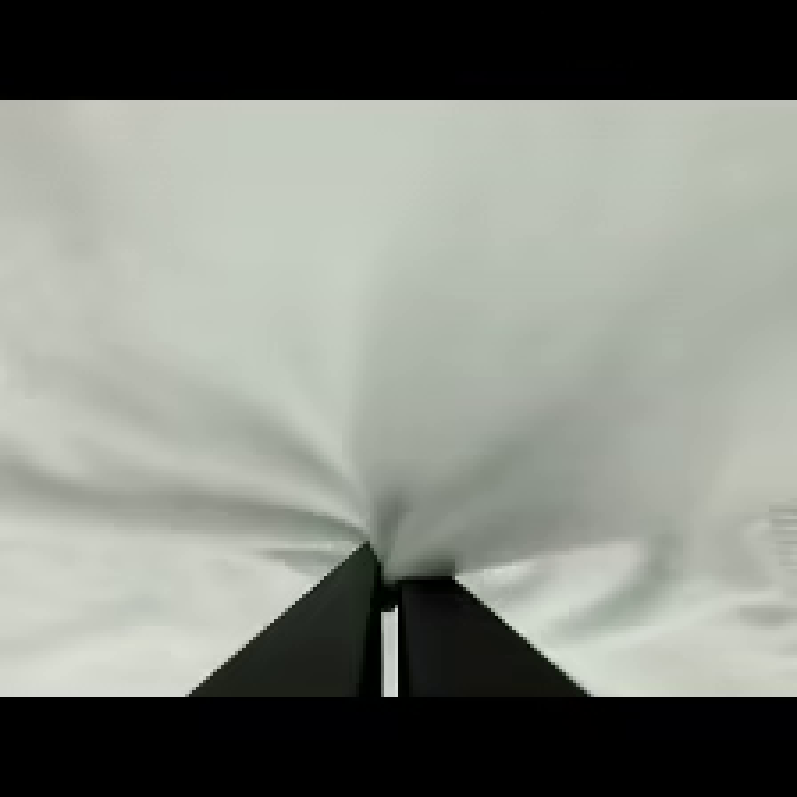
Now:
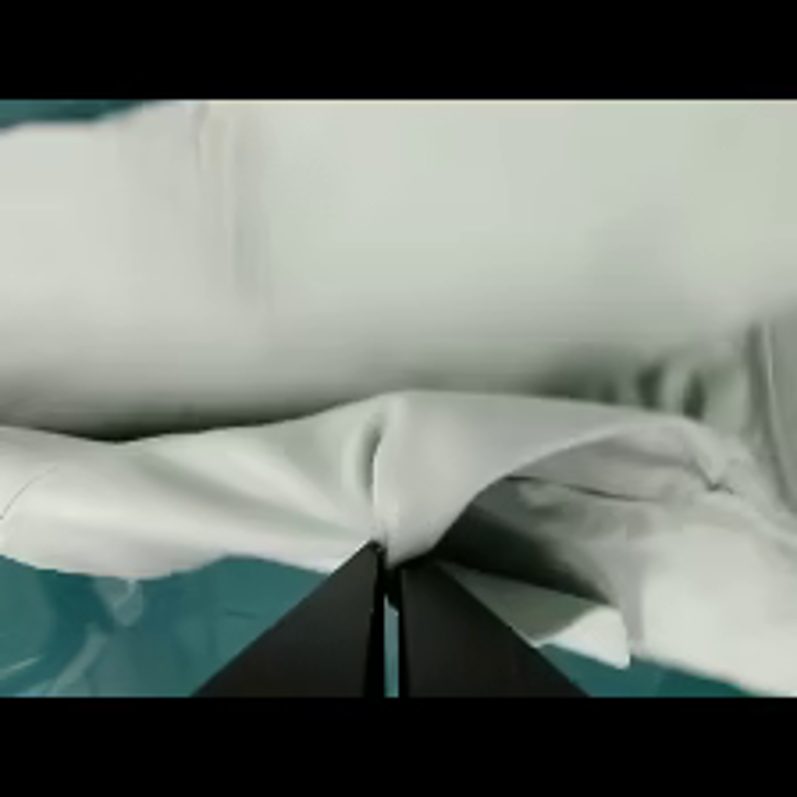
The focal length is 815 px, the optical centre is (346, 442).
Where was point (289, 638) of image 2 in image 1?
on the gripper
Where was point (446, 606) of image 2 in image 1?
on the gripper
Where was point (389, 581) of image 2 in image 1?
on the gripper
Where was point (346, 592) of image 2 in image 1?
on the gripper
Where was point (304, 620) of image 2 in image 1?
on the gripper
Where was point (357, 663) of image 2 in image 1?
on the gripper
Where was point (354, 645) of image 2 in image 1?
on the gripper
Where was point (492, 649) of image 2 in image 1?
on the gripper
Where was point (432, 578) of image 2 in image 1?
on the gripper
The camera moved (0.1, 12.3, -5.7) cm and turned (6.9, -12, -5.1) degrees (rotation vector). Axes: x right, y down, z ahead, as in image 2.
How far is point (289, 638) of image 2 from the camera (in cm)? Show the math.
In image 1: it moves with the camera, so can't triangulate
Depth by eye: about 12.0 cm
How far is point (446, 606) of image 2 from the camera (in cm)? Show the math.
In image 1: it moves with the camera, so can't triangulate
Depth by eye: about 13.1 cm
